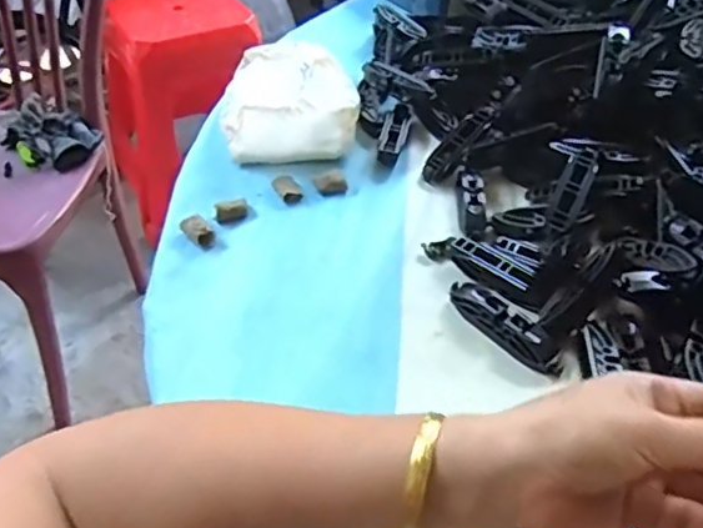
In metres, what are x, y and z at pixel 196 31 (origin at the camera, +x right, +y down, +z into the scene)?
(-0.349, -0.523, 1.554)

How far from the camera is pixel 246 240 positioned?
49.7 centimetres

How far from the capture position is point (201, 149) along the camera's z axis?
1.884ft

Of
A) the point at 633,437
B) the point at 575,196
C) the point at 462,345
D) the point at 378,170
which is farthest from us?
the point at 378,170

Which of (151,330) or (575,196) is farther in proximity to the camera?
(575,196)

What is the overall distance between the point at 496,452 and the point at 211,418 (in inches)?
4.97

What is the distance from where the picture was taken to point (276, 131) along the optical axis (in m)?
0.54

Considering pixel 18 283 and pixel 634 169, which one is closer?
pixel 634 169

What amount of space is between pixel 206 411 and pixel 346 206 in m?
0.24

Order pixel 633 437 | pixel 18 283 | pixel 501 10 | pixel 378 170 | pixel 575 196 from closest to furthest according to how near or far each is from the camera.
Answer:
1. pixel 633 437
2. pixel 575 196
3. pixel 378 170
4. pixel 501 10
5. pixel 18 283

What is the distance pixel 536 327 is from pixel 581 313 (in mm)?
30

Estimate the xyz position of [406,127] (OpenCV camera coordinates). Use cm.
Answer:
(4.5, -11.2, 57.7)

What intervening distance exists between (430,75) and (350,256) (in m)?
0.24

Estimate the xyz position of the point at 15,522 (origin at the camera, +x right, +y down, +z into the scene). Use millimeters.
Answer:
(-139, 106, 291)

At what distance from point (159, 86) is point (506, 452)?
1.47 meters

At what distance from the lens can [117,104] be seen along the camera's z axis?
1.88 m

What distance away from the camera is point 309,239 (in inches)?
19.60

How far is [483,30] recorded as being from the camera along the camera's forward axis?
0.66m

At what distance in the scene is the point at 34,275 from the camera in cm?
112.6

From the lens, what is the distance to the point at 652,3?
608mm

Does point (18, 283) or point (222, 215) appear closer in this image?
point (222, 215)

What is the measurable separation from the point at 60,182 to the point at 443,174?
0.89 metres

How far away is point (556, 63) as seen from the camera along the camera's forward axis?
57.8 centimetres
